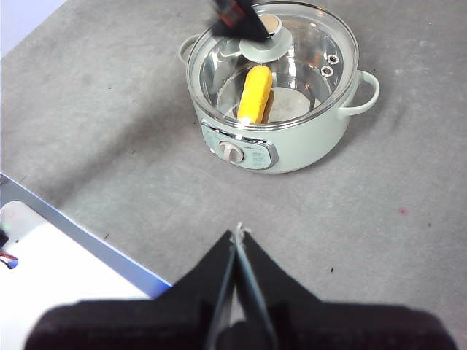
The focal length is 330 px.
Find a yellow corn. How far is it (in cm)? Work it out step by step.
Position in the image: (255, 95)
Opposite edges: (243, 91), (269, 98)
Span in pixels = √((269 - 243)² + (98 - 91)²) = 27 px
Actual span ≈ 4.3 cm
Depth = focal length · actual span / span in pixels = 330 · 4.3 / 27 = 52.6 cm
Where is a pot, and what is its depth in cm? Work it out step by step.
Position in the image: (291, 145)
Opposite edges: (193, 105), (358, 53)
Span in pixels = √((358 - 193)² + (105 - 53)²) = 173 px
Actual span ≈ 23.1 cm
Depth = focal length · actual span / span in pixels = 330 · 23.1 / 173 = 44.1 cm
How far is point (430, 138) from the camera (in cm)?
51.4
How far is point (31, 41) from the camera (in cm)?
79.8
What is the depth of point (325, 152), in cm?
49.8
